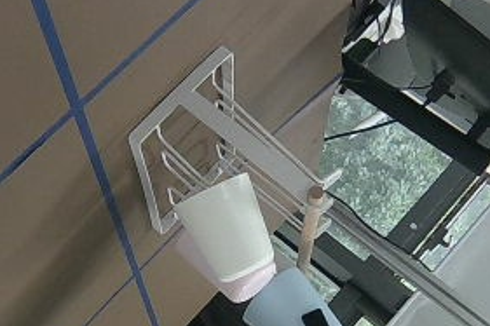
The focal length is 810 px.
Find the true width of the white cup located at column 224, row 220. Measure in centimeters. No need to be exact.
6 cm.
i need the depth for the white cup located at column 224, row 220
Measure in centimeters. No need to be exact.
71 cm.
